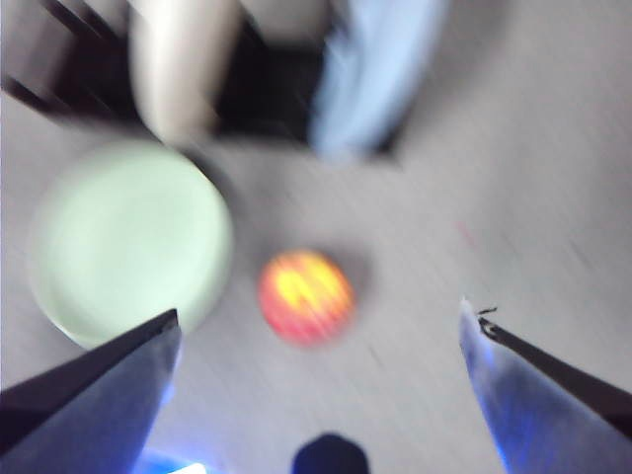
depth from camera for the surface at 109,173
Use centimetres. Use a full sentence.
From where the picture was taken, the surface at 109,173 is about 47.6 centimetres away.

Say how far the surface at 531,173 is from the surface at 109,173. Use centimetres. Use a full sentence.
Going straight from the surface at 531,173 to the surface at 109,173 covers 41.8 centimetres.

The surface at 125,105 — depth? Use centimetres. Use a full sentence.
The range from the camera to the surface at 125,105 is 47.6 centimetres.

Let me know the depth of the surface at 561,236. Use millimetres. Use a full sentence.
Measured from the camera, the surface at 561,236 is 370 millimetres away.

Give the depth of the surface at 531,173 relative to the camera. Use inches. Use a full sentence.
Along the camera's viewing axis, the surface at 531,173 is 15.2 inches out.

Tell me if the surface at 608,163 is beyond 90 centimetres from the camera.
no

